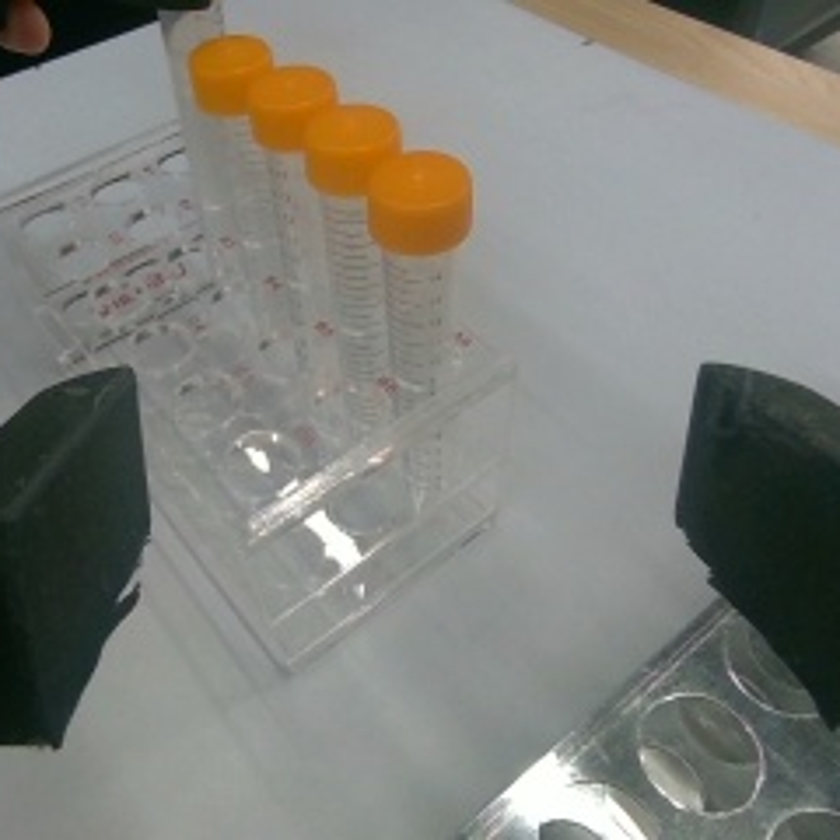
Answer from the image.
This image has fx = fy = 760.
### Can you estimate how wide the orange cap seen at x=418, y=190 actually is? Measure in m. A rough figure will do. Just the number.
0.02

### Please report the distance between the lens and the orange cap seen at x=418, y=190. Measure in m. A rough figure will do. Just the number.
0.14

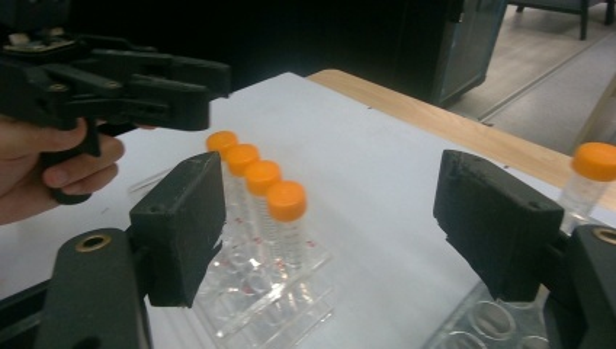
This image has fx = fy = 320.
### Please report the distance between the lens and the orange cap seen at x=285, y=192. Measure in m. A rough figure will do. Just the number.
0.16

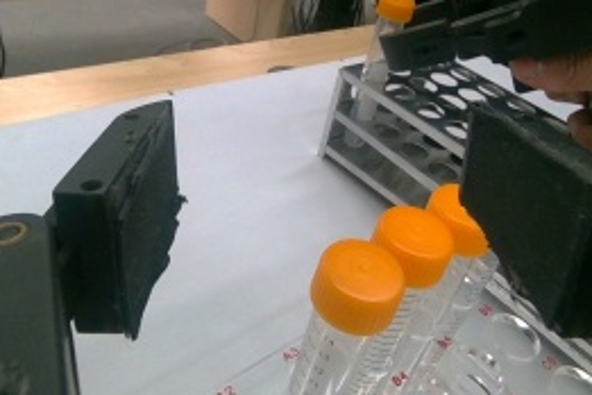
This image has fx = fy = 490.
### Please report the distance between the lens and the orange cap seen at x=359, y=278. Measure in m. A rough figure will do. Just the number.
0.11

